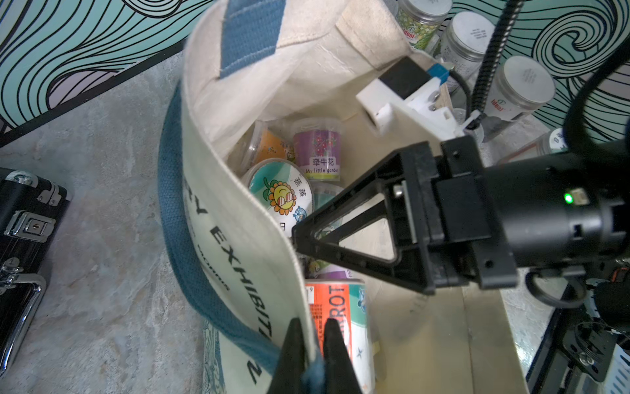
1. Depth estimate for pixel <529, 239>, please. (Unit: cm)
Around 10.4 cm.
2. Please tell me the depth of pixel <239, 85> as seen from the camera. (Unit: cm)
Around 13.3 cm.
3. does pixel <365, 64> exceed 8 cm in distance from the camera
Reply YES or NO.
YES.
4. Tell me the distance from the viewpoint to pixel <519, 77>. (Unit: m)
Around 0.334 m.
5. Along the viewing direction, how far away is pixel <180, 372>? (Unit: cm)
Around 25.1 cm.
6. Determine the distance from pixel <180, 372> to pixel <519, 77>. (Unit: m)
Around 0.592 m.
